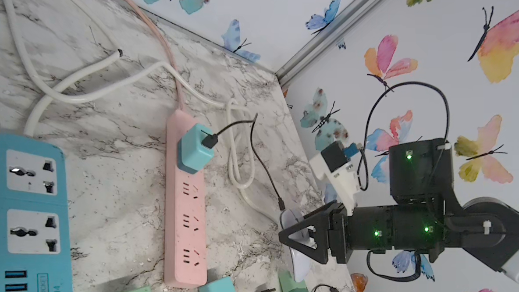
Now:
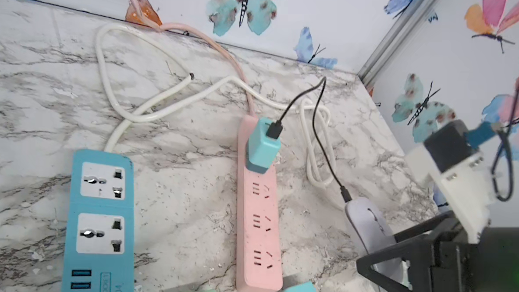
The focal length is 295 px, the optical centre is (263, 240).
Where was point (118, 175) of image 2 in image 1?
[48, 167]
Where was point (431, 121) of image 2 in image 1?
[330, 135]
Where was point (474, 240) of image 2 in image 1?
moved
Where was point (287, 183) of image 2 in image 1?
[211, 180]
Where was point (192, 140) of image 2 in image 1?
[120, 127]
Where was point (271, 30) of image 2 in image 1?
[202, 12]
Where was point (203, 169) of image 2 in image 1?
[132, 160]
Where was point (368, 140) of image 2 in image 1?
[280, 143]
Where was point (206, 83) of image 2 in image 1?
[134, 62]
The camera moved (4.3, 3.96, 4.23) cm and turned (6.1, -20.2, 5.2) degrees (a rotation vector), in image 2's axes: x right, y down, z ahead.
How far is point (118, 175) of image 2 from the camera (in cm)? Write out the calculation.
In image 1: (48, 167)
Lens distortion: small
Without the rotation = (48, 167) rotated by (-6.1, 20.2, -5.2) degrees = (178, 221)
Parallax in x = 178 - 118 = 60 px
Pixels from centre = 178 - 263 = -85 px
Depth = (focal length * move right - pixels from centre * move ahead) / parallax = (295 * 4.3 - (-85) * 4.23) / 60 = (1268.5 - (-359.55)) / 60 = 1628.05 / 60 = 27.1 cm
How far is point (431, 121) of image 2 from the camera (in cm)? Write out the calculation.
In image 1: (330, 135)
Lens distortion: small, but non-square pixels can throw off triangulation
Depth by eye: about 65.4 cm
